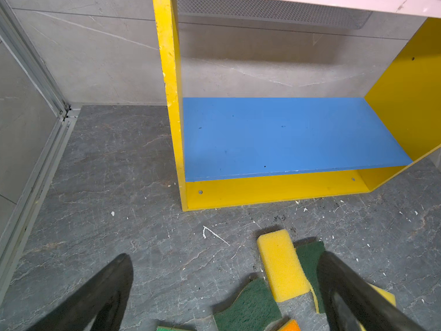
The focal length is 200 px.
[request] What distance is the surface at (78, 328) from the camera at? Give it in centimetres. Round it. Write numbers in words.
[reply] seven centimetres
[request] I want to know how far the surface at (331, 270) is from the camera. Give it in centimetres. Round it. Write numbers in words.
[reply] eight centimetres
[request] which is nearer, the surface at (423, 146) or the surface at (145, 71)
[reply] the surface at (423, 146)
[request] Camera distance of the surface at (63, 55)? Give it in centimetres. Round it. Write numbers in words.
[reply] fifty-one centimetres
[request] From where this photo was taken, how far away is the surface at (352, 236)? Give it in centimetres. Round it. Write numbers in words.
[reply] forty-seven centimetres
